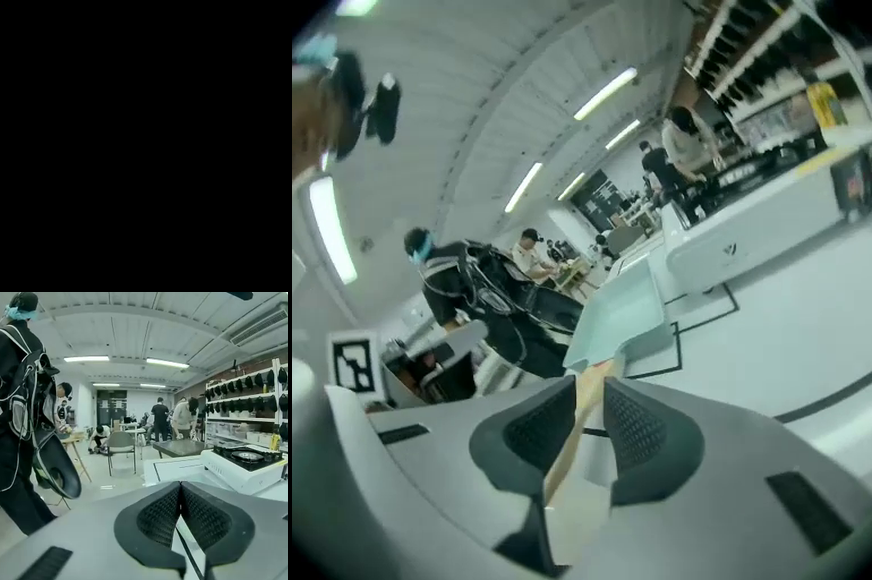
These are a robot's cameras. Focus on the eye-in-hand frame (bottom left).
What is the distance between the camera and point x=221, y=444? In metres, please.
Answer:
2.39 m
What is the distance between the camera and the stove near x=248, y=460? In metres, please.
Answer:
0.28 m
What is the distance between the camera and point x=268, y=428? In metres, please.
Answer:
1.47 m
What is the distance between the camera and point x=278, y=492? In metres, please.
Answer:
0.18 m
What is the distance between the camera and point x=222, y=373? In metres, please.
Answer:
2.84 m
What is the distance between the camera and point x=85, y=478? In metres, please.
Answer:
2.04 m
